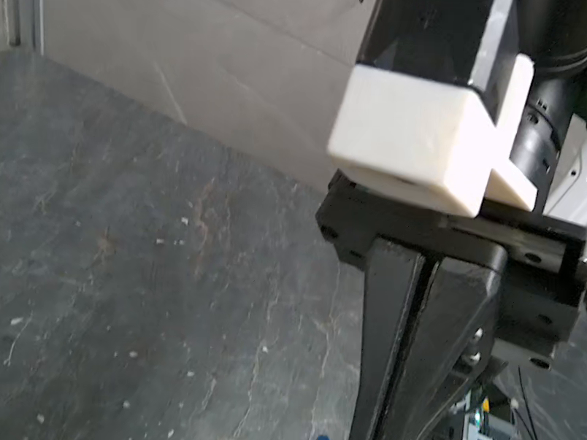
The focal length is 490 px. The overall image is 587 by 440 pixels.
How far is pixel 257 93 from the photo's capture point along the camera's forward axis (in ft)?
2.753

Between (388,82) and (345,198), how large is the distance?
0.081 metres

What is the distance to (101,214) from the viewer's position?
0.662m

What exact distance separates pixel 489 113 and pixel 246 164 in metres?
0.717

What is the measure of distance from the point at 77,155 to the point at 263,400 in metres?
0.407

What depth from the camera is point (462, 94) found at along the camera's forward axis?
9.5 centimetres

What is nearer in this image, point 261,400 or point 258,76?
point 261,400

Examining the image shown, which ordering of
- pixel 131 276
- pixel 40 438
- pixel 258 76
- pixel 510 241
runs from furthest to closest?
pixel 258 76 → pixel 131 276 → pixel 40 438 → pixel 510 241

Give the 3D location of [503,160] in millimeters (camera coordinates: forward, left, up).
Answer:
(119, -55, 15)

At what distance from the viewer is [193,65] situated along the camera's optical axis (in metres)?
0.859

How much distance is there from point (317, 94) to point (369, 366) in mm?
680

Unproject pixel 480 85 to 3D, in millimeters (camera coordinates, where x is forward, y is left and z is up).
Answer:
(95, -39, 26)

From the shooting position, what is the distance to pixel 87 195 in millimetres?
681

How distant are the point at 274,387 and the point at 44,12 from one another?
711 mm

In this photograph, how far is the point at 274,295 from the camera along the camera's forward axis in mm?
626

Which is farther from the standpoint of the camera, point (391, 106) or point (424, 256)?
point (424, 256)

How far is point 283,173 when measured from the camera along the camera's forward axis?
0.818 metres

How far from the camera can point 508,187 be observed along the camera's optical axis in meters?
0.134

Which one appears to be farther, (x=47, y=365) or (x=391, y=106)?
(x=47, y=365)

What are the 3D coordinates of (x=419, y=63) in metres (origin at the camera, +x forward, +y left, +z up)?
(0.101, -0.027, 0.031)

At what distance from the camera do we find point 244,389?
527mm

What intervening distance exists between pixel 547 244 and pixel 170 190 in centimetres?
62.0

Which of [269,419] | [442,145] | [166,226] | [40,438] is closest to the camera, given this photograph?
[442,145]
